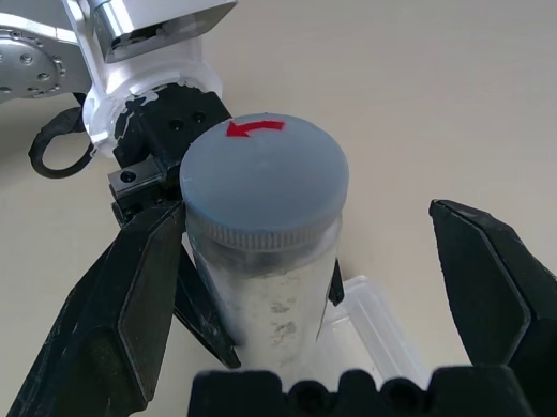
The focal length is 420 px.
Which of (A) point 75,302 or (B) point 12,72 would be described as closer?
(A) point 75,302

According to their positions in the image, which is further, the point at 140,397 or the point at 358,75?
the point at 358,75

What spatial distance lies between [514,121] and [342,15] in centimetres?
30.0

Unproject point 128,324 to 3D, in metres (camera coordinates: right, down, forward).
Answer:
(-0.030, 0.023, 0.084)

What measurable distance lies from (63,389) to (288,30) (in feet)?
1.949

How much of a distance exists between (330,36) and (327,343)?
0.439 m

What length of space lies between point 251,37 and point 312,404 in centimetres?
57.4

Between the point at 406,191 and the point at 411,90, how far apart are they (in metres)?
0.172

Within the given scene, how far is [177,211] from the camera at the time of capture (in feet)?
0.387

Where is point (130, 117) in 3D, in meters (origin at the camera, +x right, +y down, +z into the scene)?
(-0.062, -0.038, 0.174)

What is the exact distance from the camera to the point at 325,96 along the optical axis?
493 mm

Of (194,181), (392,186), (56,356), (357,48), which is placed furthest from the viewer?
(357,48)

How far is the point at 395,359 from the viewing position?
29.5 cm

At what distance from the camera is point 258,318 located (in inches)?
5.91

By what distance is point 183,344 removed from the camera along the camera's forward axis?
30.1 centimetres

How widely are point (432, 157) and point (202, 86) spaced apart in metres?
0.314

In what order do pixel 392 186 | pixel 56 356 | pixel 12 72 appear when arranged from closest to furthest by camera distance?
pixel 56 356 < pixel 12 72 < pixel 392 186

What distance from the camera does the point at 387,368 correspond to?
29.7 cm

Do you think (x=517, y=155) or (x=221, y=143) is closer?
(x=221, y=143)

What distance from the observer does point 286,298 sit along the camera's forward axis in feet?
0.465

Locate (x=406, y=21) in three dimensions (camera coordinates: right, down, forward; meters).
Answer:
(0.194, -0.284, 0.626)

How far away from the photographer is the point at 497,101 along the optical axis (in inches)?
19.93

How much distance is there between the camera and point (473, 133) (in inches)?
18.40
